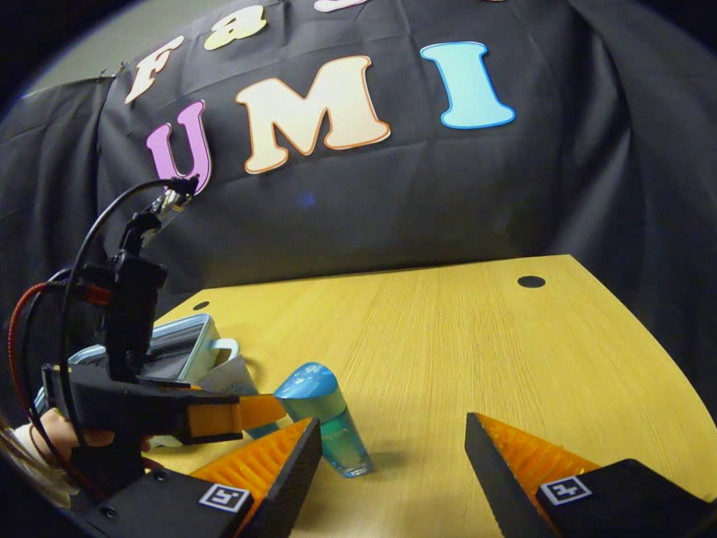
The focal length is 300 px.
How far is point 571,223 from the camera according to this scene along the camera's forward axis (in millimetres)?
575

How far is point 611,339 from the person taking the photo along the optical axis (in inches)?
11.24

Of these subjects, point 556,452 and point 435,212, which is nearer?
point 556,452

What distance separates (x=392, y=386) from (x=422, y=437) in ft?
0.320

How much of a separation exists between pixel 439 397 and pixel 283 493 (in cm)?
27.0

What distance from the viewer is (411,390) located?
1.073 ft

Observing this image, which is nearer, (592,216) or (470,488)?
(470,488)

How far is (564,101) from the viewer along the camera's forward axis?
1.503 ft

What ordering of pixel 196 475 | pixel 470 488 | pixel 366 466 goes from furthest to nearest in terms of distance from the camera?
pixel 366 466 → pixel 470 488 → pixel 196 475

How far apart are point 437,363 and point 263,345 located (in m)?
0.323

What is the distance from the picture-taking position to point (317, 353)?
45.7 cm

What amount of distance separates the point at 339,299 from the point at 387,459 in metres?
0.431

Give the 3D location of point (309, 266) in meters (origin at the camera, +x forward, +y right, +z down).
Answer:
(0.781, -0.131, -0.008)

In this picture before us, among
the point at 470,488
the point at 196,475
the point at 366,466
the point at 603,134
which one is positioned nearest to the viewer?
the point at 196,475

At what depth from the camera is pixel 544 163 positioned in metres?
0.535

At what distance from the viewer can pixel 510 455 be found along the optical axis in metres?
0.084

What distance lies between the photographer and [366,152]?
0.629m

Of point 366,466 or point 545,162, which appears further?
point 545,162

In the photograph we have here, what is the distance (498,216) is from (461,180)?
12.6 centimetres

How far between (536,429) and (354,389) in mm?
231

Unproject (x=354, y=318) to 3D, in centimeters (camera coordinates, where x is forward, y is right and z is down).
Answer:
(54.1, -0.8, 10.4)

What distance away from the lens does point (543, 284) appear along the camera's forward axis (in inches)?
19.27

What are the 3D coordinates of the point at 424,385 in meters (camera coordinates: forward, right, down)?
(0.330, 0.080, 0.163)
